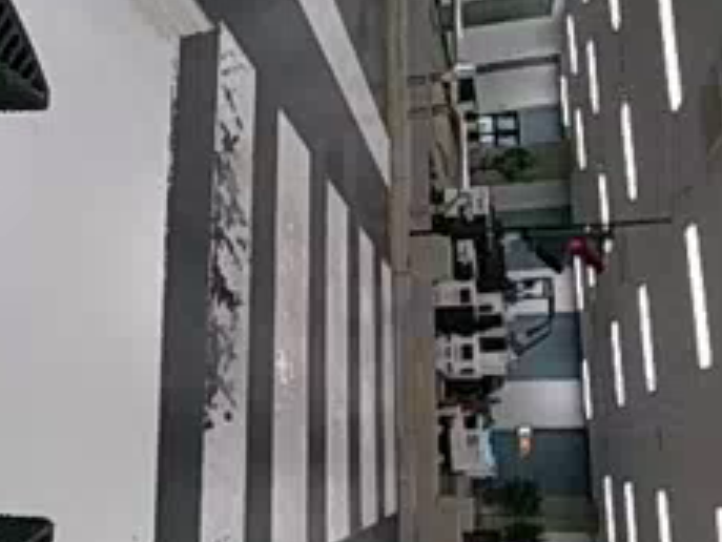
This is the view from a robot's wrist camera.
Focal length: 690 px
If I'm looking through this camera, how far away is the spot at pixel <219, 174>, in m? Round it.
2.66

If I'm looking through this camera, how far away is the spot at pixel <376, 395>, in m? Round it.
5.54

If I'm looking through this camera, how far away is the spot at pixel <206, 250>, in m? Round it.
2.50

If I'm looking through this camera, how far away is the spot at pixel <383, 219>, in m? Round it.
6.41

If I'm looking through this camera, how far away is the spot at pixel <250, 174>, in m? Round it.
3.01

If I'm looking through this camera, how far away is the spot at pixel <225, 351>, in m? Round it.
2.61

